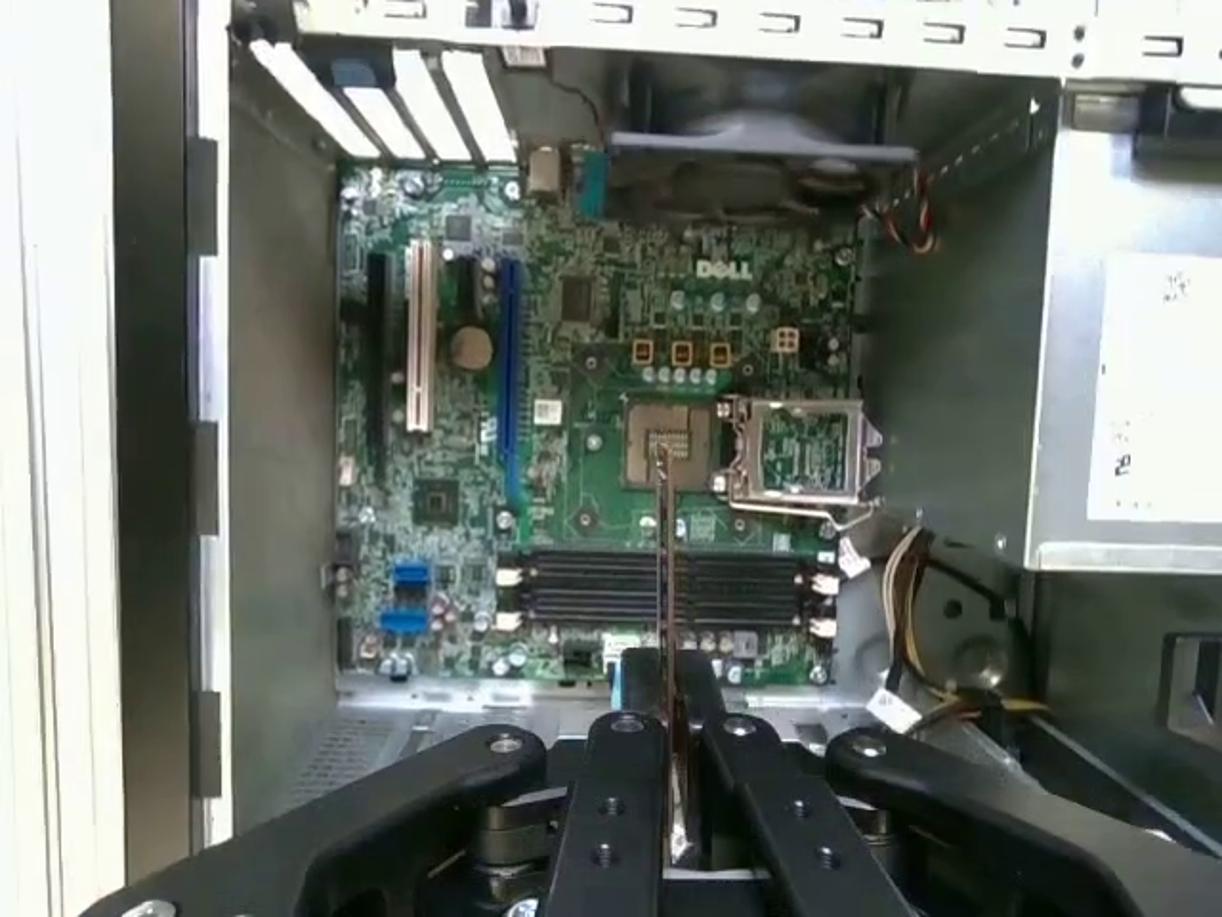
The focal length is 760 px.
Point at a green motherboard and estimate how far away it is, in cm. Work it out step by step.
Position in the image: (587, 342)
Opposite edges: (584, 680), (598, 217)
Size in pixels = sqrt((598 - 584)**2 + (680 - 217)**2) = 463 px
True size ~ 22.3 cm
Depth = focal length * true size / size in pixels = 760 * 22.3 / 463 = 36.6 cm
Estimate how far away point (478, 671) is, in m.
0.37
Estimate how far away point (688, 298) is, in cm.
35.8
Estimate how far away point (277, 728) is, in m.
0.30
